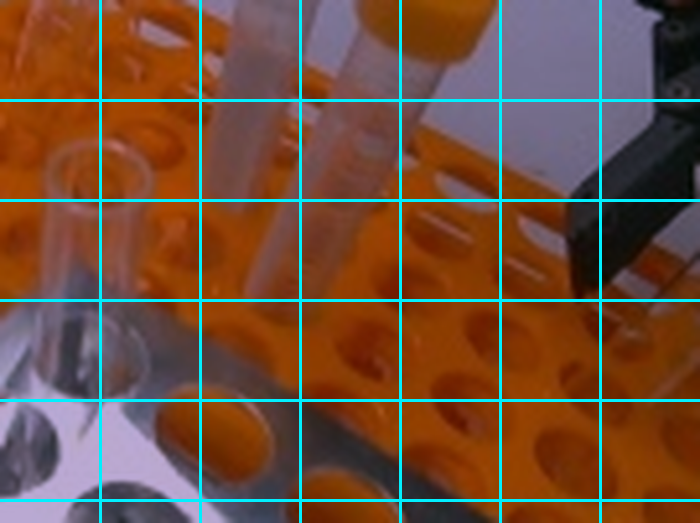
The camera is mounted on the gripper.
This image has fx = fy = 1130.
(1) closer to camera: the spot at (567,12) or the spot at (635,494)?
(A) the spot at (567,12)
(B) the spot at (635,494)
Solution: B
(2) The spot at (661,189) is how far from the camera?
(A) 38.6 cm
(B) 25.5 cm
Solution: B
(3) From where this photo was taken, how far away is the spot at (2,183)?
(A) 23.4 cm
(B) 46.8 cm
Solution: A
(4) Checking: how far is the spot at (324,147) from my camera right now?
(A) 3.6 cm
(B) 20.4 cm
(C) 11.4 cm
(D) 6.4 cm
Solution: B
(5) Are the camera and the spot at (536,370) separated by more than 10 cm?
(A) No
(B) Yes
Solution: B
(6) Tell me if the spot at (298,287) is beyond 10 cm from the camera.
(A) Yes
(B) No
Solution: A
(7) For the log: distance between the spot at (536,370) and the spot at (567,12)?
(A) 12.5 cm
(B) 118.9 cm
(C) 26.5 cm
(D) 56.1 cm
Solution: C
